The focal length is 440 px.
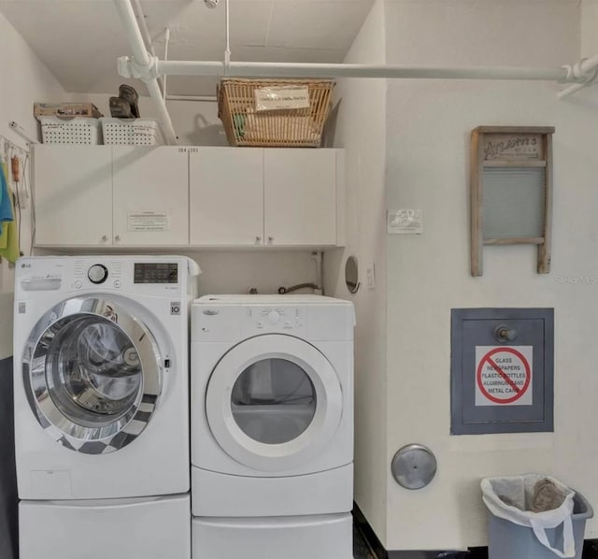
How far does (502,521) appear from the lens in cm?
170

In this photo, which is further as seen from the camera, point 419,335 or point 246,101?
point 246,101

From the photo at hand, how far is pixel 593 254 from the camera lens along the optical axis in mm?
1892

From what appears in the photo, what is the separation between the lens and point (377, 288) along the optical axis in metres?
1.92

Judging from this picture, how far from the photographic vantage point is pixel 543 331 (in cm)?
187

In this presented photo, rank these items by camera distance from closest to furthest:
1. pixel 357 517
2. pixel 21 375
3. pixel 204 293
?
pixel 21 375, pixel 357 517, pixel 204 293

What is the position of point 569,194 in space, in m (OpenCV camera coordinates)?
(1.14, -0.36, 1.88)

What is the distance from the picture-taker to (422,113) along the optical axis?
6.03ft

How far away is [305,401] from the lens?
1856 mm

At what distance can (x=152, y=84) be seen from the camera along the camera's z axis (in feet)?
6.02

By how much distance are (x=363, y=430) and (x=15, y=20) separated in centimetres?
251

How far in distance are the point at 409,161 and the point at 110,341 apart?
1.46m

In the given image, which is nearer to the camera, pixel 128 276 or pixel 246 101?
pixel 128 276

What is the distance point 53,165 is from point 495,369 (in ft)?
7.71

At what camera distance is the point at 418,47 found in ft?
6.00

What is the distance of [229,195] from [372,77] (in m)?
1.03

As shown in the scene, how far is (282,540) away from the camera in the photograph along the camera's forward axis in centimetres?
176

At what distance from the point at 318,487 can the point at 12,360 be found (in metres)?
1.47

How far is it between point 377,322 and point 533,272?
0.69 metres

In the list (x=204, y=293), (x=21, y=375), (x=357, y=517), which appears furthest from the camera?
(x=204, y=293)

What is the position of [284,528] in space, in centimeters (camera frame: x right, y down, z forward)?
(-6, 99, 176)

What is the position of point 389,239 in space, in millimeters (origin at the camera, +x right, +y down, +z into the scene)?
(371, -164, 1826)

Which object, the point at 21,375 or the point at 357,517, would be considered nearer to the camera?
the point at 21,375
